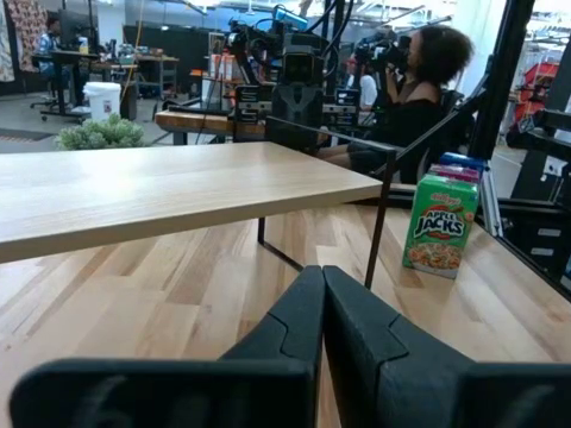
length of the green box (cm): 12.8
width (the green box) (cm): 7.4
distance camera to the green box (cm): 49.8
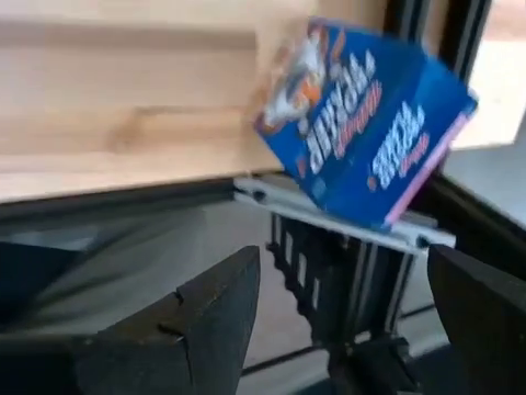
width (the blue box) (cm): 7.5
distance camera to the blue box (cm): 14.2
